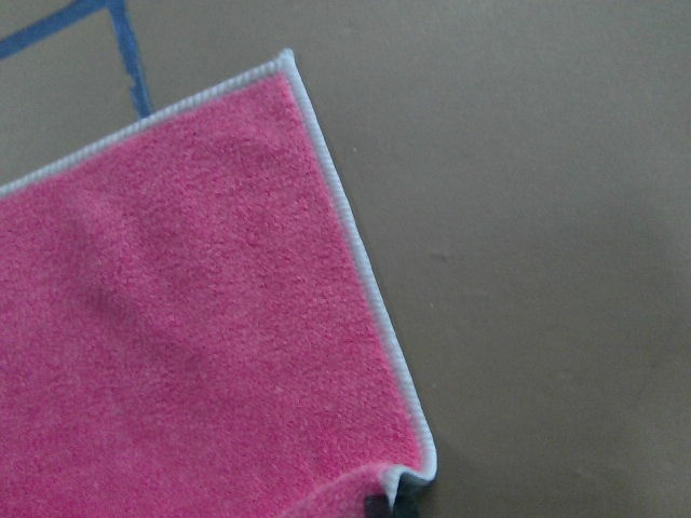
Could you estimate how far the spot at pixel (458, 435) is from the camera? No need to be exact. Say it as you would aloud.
One hundred ninety-four millimetres
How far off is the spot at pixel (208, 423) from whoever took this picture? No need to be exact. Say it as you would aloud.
Two hundred fifteen millimetres
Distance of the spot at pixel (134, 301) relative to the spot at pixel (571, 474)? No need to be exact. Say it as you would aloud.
One hundred ninety-three millimetres
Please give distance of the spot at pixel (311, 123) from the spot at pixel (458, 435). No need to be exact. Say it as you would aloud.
One hundred forty-one millimetres
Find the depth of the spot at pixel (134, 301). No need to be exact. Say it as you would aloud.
Two hundred twenty-four millimetres
